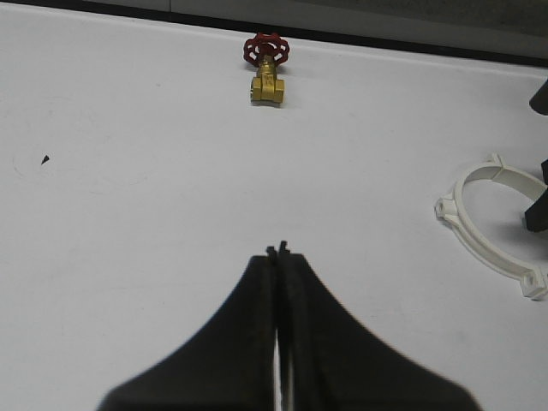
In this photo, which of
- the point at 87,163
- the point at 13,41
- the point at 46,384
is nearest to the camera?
the point at 46,384

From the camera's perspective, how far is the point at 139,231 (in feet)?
1.13

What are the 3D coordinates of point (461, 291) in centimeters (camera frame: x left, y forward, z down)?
(-15.8, 35.9, 8.9)

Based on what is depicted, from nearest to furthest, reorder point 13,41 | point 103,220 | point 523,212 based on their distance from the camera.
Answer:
point 103,220 < point 523,212 < point 13,41

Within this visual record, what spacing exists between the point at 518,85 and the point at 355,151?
0.29 meters

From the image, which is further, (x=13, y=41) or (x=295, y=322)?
(x=13, y=41)

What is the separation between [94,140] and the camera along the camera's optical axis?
0.39m

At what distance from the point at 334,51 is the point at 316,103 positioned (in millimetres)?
109

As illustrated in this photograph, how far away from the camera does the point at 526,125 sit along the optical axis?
1.699ft

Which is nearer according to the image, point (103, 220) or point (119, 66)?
point (103, 220)

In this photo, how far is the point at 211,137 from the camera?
0.42 meters

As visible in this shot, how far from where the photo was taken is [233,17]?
54.1 centimetres

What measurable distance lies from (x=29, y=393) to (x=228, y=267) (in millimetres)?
152

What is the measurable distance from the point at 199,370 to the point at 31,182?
1.143 ft

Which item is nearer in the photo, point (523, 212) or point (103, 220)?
point (103, 220)

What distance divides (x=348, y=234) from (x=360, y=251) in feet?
0.06

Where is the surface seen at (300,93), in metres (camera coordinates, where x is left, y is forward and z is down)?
(-0.029, 0.486, -0.107)

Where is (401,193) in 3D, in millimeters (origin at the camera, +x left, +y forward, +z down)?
(-125, 417, 7)

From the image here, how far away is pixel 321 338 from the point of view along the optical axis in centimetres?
7.7

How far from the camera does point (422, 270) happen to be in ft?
1.20

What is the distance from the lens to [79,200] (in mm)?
353

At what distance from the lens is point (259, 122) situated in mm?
445

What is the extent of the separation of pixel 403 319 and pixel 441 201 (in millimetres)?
127
